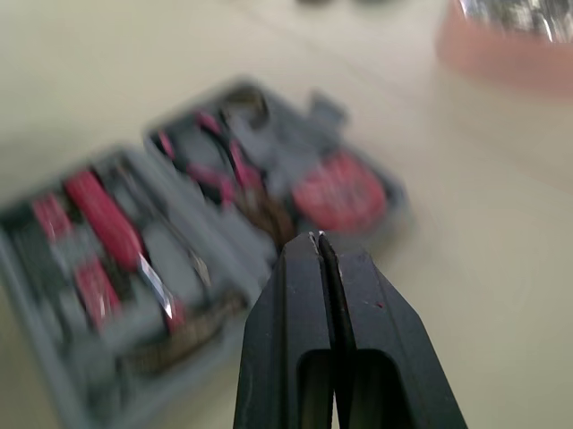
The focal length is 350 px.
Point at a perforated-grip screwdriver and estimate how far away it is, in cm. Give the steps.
Pixel: (122, 241)
Edge pixels: (114, 259), (141, 239)
Span in pixels = √((141 − 114)² + (259 − 239)²) = 34 px
True span ≈ 2.1 cm
Distance from the camera = focal length × true span ÷ span in pixels = 350 × 2.1 ÷ 34 = 21.6 cm
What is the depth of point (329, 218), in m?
0.234
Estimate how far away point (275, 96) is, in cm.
32.6
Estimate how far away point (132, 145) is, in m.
0.319
